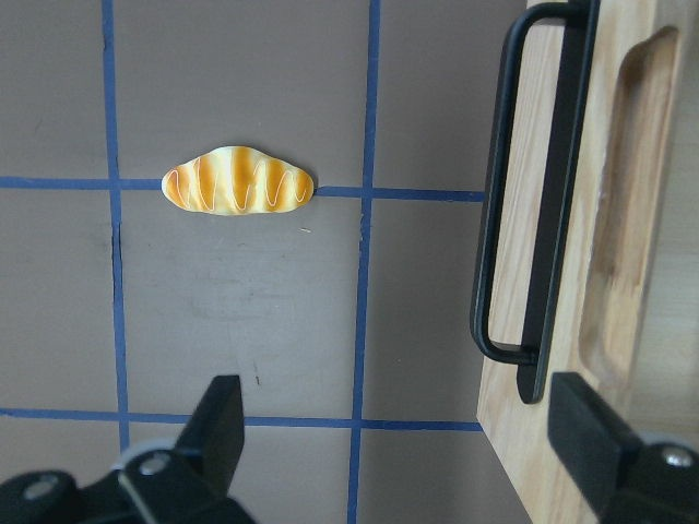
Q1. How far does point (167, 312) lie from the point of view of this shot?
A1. I'd say 50.9 cm.

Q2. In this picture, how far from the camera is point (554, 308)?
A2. 23.7 cm from the camera.

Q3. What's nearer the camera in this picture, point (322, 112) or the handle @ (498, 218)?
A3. the handle @ (498, 218)

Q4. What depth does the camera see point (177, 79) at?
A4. I'd say 47.0 cm.

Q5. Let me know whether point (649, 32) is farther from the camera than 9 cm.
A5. Yes

